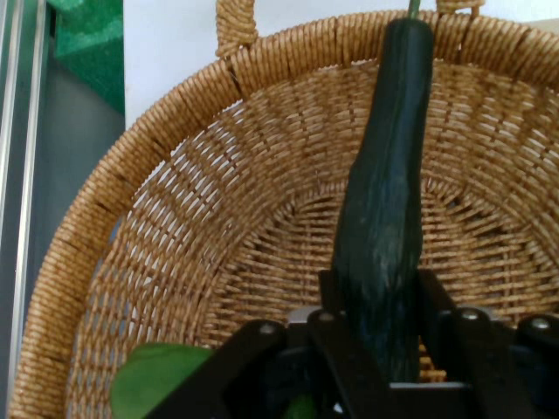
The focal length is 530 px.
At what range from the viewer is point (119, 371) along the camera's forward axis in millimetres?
203

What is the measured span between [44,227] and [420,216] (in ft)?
1.27

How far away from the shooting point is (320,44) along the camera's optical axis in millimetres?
228

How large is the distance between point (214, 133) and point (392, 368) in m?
0.14

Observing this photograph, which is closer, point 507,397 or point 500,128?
point 507,397

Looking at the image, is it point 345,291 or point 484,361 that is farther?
point 345,291

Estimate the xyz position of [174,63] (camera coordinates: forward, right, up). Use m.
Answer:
(0.372, -0.074, 0.102)

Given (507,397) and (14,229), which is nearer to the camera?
(507,397)

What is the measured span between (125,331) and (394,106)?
15.8cm

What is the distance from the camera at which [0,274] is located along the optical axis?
395mm

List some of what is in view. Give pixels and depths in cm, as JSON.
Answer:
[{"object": "dark green cucumber", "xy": [385, 236], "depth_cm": 17.2}]

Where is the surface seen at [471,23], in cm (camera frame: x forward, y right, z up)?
(20.5, 7.3, 7.2)

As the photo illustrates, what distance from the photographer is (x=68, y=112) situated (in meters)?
0.59

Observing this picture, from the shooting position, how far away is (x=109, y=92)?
64.6 cm

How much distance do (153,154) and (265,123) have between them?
5.6 cm

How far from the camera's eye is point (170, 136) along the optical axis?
24.2 cm

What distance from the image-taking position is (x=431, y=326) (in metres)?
0.15

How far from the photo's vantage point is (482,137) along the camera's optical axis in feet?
0.80
